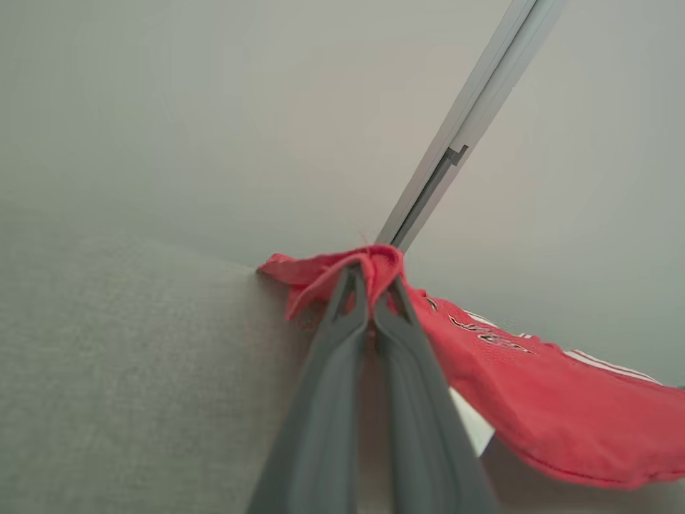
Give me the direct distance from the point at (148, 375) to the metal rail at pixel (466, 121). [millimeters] 500 millimeters
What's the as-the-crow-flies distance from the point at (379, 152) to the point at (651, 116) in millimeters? 448 millimeters
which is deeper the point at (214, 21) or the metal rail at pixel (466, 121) the metal rail at pixel (466, 121)
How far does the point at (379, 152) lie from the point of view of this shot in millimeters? 524 millimeters
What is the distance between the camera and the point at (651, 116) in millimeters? 498 millimeters
